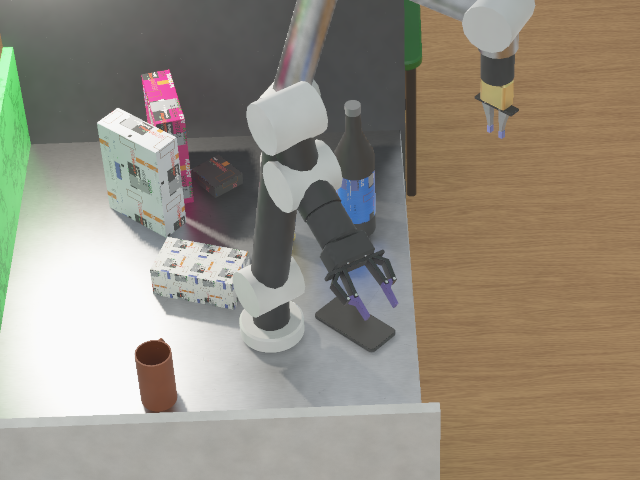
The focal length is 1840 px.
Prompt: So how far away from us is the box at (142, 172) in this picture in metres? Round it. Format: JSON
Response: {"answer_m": 3.5}

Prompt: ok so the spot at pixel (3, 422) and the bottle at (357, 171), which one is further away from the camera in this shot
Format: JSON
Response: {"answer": "bottle at (357, 171)"}

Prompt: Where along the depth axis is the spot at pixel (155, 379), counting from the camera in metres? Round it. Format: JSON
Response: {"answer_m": 3.2}

